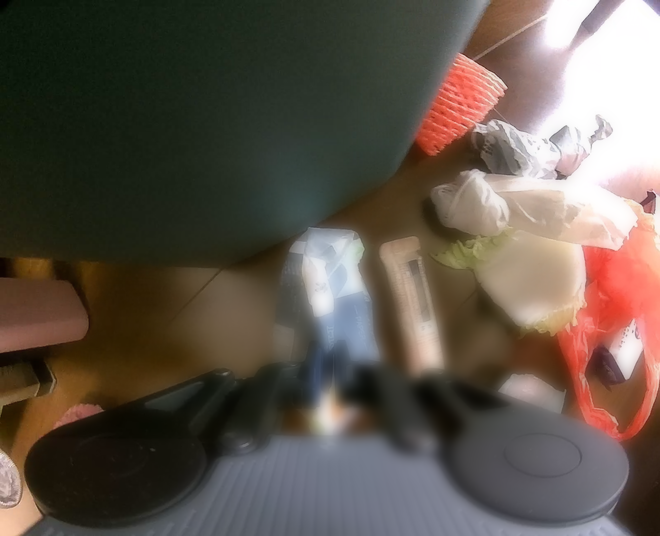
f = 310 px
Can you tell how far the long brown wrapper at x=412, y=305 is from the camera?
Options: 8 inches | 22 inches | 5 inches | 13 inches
8 inches

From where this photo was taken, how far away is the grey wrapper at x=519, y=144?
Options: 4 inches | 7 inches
7 inches

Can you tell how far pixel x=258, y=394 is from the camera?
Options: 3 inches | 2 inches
3 inches

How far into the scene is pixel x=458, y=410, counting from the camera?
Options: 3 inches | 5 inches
3 inches

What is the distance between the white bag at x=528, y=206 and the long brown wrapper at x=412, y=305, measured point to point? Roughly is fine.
4 inches.

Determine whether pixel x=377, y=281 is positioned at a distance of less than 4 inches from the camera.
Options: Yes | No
No

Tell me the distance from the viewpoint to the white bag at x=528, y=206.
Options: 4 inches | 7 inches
7 inches

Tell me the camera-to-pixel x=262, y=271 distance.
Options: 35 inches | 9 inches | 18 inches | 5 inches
9 inches

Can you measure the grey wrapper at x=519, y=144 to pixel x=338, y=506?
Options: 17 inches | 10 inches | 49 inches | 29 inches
10 inches

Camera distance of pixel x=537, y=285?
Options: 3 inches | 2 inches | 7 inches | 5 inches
7 inches

